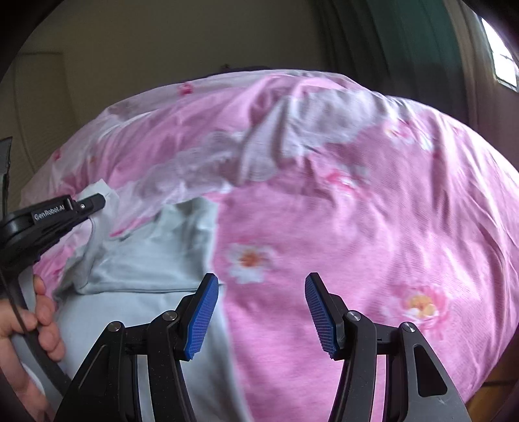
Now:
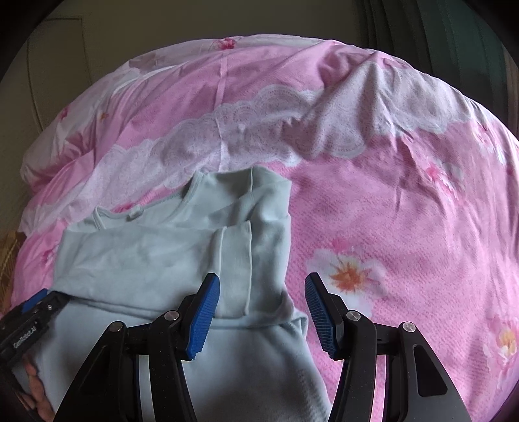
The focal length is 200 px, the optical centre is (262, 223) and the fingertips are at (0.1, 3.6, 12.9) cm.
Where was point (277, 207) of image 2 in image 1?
[207, 220]
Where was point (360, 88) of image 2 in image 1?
[275, 122]
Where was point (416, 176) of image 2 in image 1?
[313, 183]
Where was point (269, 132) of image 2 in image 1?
[210, 170]
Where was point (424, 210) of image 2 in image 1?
[315, 208]
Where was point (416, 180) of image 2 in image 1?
[312, 186]
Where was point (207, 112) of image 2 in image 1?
[170, 158]
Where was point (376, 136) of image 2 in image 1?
[285, 159]
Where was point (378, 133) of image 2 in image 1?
[286, 157]
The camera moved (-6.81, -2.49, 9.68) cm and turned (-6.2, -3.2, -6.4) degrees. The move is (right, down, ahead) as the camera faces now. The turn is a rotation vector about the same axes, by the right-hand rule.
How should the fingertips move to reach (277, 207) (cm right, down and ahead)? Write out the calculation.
Same point in image 1: (207, 220)
Lens distortion: small
Without the rotation = (207, 220) rotated by (6.2, 3.2, 6.4) degrees = (220, 193)
Shift in x = 220 - 277 = -57 px
Pixels from centre = 220 - 262 = -42 px
Depth = (focal length × move right - pixels from centre × move ahead) / shift = (200 × (-6.81) - (-42) × 9.68) / (-57) = (-1362 - (-406.56)) / (-57) = -955.44 / (-57) = 16.8 cm
Right of the camera = (x - centre x) × depth / focal length = (277 - 262) × 16.8 / 200 = 1.3 cm
Down from the camera = (y - centre y) × depth / focal length = (207 - 223) × 16.8 / 200 = -1.3 cm
From the fingertips = (right, down, depth) - fingertips = (1.3, -1.3, 16.8) - (0.1, 3.6, 12.9) = (1.2, -4.9, 3.9) cm
Between the fingers? no
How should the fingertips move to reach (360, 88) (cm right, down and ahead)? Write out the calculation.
Same point in image 1: (275, 122)
Lens distortion: too large to triangulate
Estimated depth ≈ 19.0 cm
Right of the camera ≈ 12.5 cm
Down from the camera ≈ -17.3 cm
From the fingertips = (right, down, depth) - fingertips = (12.5, -17.3, 19.0) - (0.1, 3.6, 12.9) = (12.4, -20.9, 6.1) cm
Between the fingers? no
